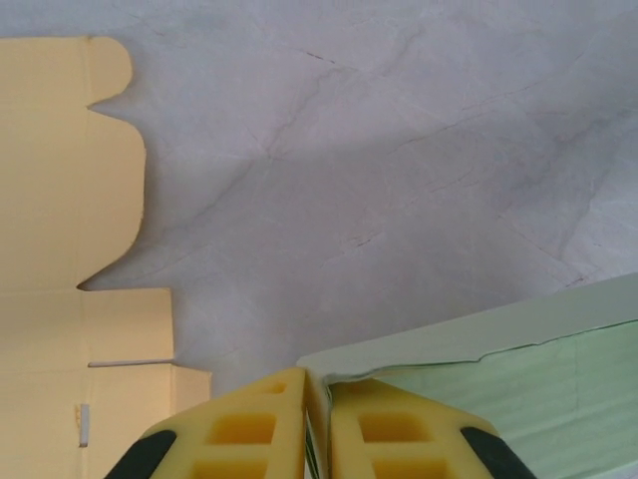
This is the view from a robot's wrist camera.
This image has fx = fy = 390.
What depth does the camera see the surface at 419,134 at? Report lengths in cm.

22.8

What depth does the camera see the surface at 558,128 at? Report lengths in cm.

23.4

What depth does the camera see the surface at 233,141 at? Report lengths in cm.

22.0

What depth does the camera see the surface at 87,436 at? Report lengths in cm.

19.0

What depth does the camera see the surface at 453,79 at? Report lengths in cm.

23.5

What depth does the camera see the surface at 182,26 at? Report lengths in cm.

22.9

